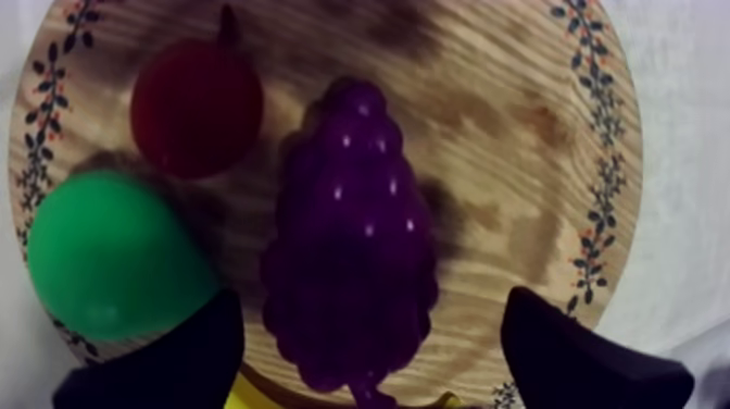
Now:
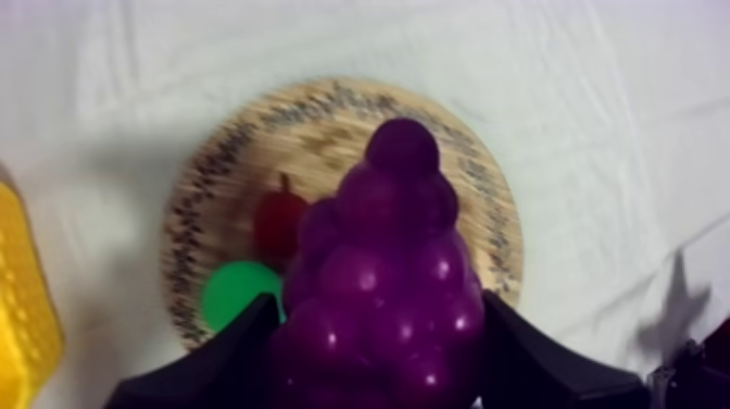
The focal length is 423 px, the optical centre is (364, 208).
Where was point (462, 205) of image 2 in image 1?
[560, 136]
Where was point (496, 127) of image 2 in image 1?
[634, 22]
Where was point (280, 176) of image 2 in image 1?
[222, 13]
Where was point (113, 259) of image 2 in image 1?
out of view
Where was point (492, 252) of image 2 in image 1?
[585, 233]
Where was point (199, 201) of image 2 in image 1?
[68, 50]
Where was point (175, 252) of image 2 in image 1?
[27, 140]
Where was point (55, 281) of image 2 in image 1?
out of view
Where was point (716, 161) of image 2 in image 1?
out of view
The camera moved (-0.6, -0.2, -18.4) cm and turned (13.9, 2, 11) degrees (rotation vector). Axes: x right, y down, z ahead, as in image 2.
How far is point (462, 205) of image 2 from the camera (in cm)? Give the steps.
Same point in image 1: (560, 136)
Lens distortion: too large to triangulate
Depth ≈ 37.4 cm
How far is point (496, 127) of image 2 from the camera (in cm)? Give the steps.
Same point in image 1: (634, 22)
Lens distortion: too large to triangulate
Depth ≈ 38.7 cm
